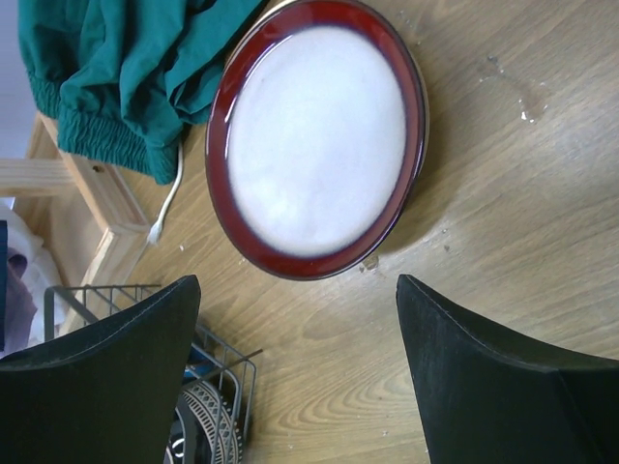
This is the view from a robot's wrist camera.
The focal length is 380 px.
For this image, determine the depth of point column 312, row 106.
(1) 25.6cm
(2) 17.4cm
(3) 55.0cm
(4) 37.5cm
1
For this image, determine the depth of point column 350, row 96.
(1) 23.7cm
(2) 15.3cm
1
For this image, determine the depth of point column 464, row 413.
(1) 4.1cm
(2) 8.2cm
(3) 2.0cm
(4) 1.0cm
2
